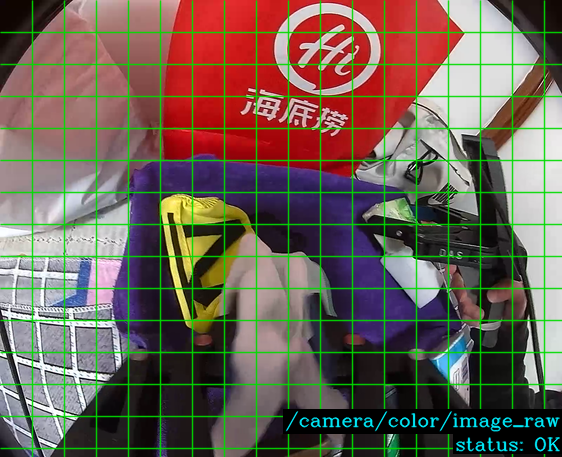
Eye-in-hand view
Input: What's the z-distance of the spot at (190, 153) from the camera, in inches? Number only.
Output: 7.0
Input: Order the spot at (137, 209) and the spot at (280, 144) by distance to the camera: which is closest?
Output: spot at (137, 209)
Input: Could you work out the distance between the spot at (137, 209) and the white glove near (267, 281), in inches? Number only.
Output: 4.1
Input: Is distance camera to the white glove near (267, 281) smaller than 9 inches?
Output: Yes
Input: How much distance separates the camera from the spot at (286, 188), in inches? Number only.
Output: 8.1
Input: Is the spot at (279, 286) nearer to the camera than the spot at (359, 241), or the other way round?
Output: spot at (279, 286)
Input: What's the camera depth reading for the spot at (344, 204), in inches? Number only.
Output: 9.6
